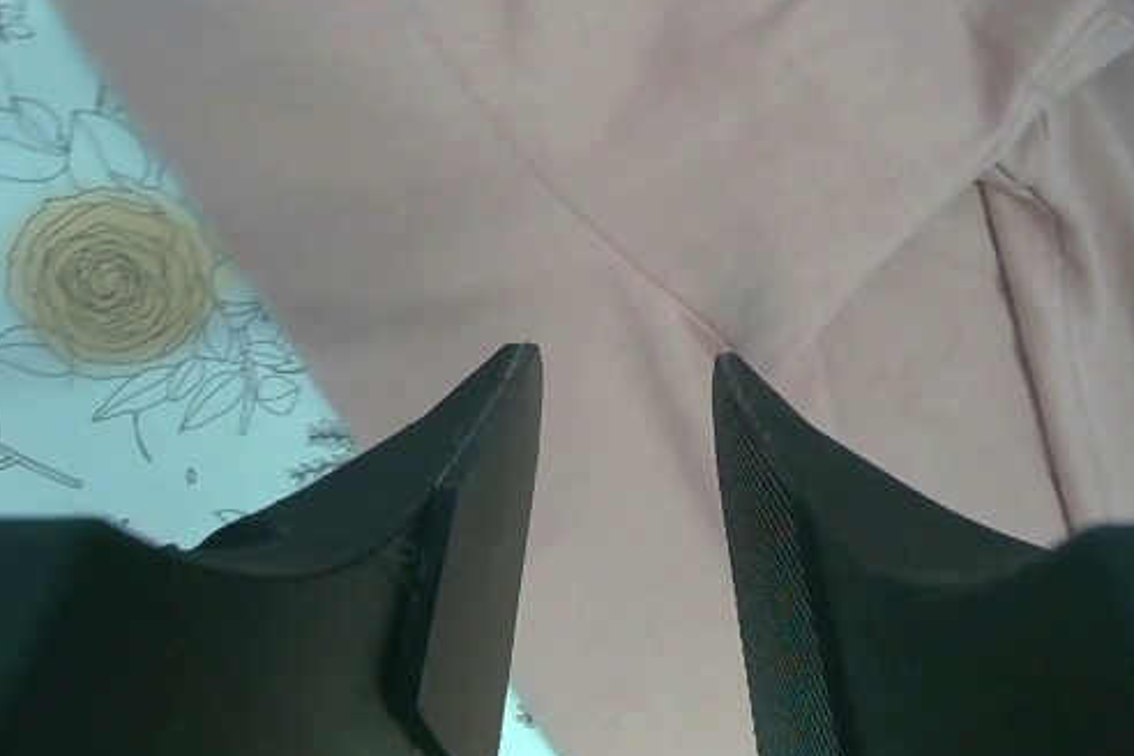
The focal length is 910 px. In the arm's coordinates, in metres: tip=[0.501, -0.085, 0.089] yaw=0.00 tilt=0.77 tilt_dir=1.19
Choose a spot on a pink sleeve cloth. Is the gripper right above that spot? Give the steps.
Pink sleeve cloth: at (632, 33)
Where the gripper would land: (522, 284)
Offset right in the picture ≈ 0.026 m
Offset up in the picture ≈ 0.059 m
Picture right, in the arm's axes = (cos(yaw), sin(yaw)) = (cos(0.00), sin(0.00)) = (1.000, 0.000)
Picture up, in the arm's axes = (-sin(yaw), cos(yaw)) = (0.000, 1.000)
Move = offset right × picture right + offset up × picture up = 0.026 × (1.000, 0.000) + 0.059 × (0.000, 1.000) = (0.026, 0.059) m
Target = tip + move = (0.501, -0.085) + (0.026, 0.059) = (0.527, -0.026) m
Distance to move = √(0.026² + 0.059²) = 0.064 m
Lined up (within 0.02 m)? 0.064 ≥ 0.02, so no
